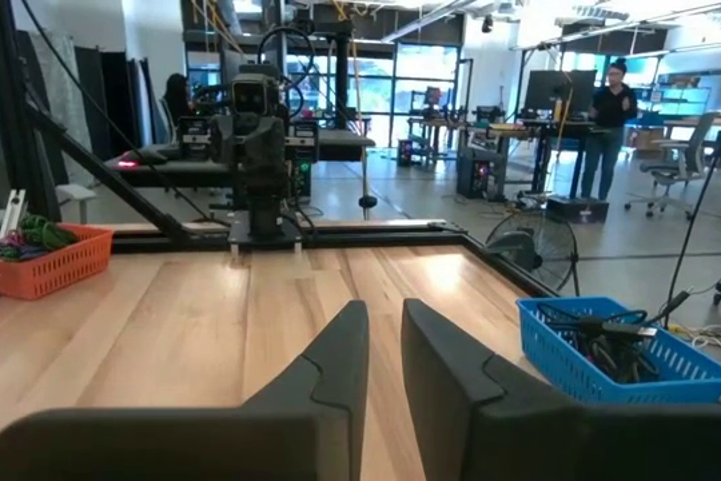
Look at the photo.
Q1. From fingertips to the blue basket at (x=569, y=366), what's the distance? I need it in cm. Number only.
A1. 33.6

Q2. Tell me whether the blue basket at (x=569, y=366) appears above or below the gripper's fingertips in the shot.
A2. below

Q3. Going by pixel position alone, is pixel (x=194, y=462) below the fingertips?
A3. yes

